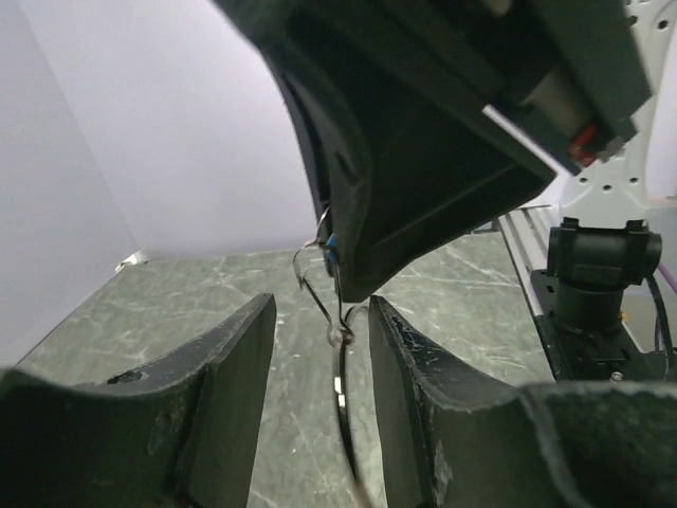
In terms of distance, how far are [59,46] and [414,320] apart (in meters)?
0.709

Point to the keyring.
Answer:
(339, 386)

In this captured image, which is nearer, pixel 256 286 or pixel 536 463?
pixel 536 463

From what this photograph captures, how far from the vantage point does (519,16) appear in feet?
0.242

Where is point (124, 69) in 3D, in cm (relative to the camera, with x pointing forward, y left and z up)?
(67.3, 35.0, 30.8)

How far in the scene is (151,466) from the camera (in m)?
0.059

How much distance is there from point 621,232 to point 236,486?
14.76 inches

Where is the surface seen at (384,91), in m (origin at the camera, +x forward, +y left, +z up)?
(0.073, -0.008, 0.029)

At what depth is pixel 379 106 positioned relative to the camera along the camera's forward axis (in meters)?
0.075

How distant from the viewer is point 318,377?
46.6 centimetres

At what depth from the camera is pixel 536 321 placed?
0.471 meters

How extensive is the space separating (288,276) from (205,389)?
1.915ft

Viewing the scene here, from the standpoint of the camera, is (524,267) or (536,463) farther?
(524,267)

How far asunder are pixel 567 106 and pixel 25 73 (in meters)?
0.824

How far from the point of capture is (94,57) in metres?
0.670

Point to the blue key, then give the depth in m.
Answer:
[331,250], 0.131 m

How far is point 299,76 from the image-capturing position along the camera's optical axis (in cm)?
5.8

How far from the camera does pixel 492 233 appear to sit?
0.658 meters
